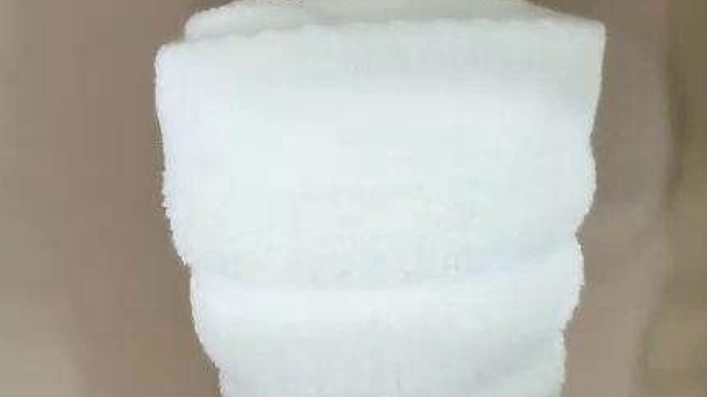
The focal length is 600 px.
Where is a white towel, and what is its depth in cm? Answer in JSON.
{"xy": [379, 284], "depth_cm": 8.2}
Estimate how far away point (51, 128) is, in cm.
13.5
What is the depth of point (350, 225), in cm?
8.0
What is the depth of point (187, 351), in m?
0.164
